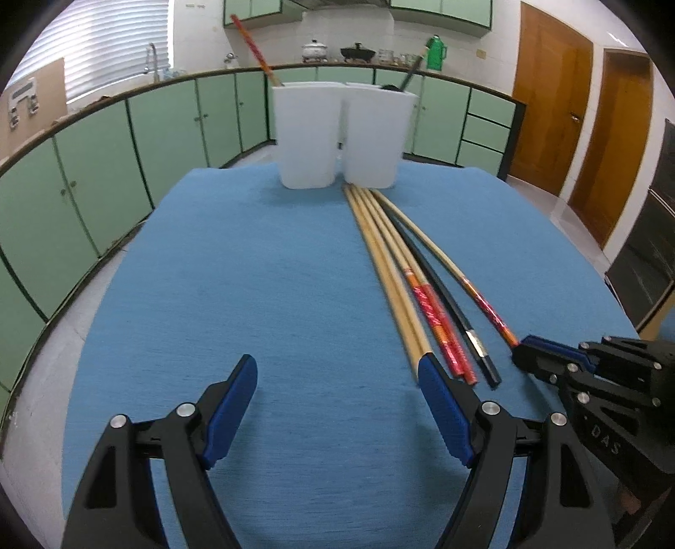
The nearer to the camera, of the surface at (432, 387) and the surface at (412, 240), is the surface at (432, 387).
Between the surface at (453, 375) and the surface at (315, 431), the one lying at greater depth is the surface at (453, 375).
From the viewpoint of this photo, the surface at (229, 127) is 150.4 cm away.
The 3D distance between the surface at (315, 431) and the surface at (263, 79) comes to 246.2 cm.
The camera sees the surface at (297, 467) at a depth of 10.0 cm.
